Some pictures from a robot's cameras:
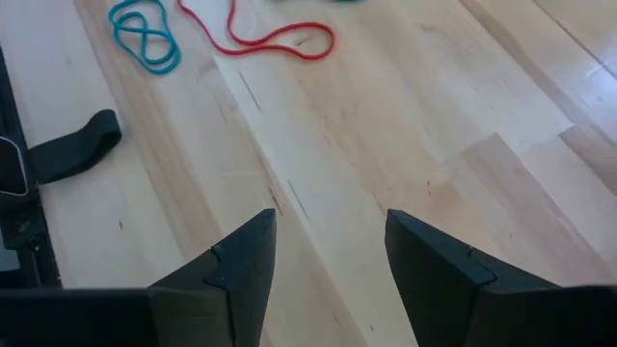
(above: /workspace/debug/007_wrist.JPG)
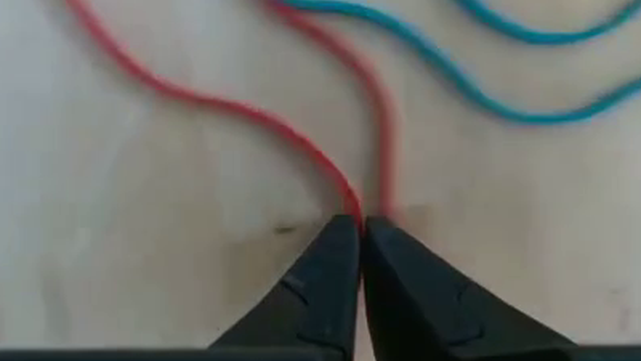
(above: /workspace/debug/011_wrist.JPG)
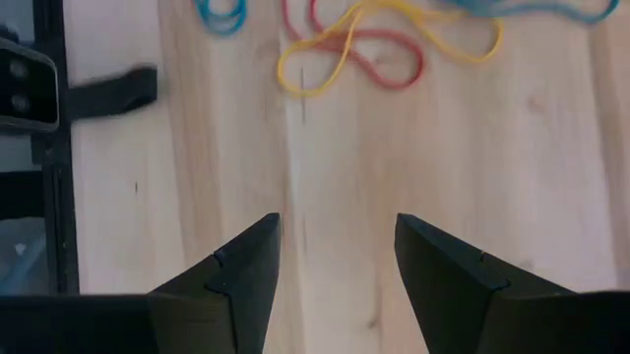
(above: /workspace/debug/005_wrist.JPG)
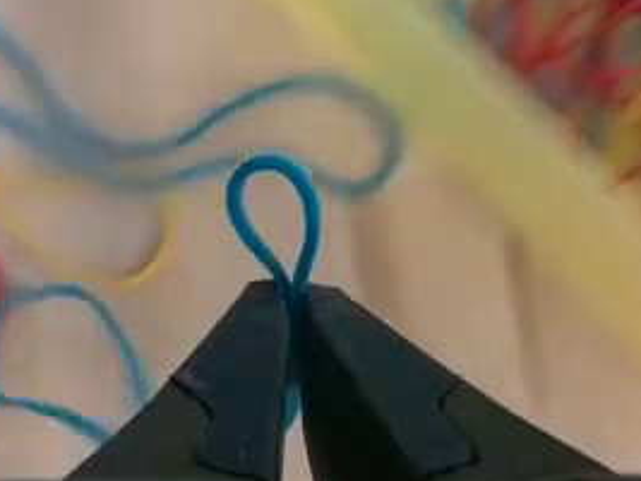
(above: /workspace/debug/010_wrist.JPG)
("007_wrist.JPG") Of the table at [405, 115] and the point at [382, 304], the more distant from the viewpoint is the table at [405, 115].
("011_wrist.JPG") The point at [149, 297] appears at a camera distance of 10.3 centimeters.
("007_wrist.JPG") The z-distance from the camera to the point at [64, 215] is 19.5 centimeters.
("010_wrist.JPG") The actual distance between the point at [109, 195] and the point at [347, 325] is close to 12.9 centimeters.
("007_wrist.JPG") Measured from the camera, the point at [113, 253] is 18.6 centimeters away.
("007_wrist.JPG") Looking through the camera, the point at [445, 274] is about 7.0 centimeters away.
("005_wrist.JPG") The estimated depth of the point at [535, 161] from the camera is 18.2 centimeters.
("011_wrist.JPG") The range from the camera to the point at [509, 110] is 10.7 centimeters.
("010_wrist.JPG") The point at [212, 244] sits 21.0 centimeters from the camera.
